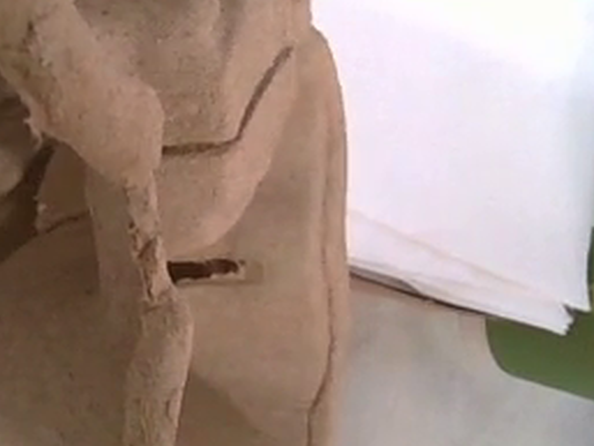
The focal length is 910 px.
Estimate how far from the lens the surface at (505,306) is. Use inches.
About 12.9 in.
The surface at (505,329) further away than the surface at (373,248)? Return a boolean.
True
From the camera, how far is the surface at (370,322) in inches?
Maybe 14.6 in.
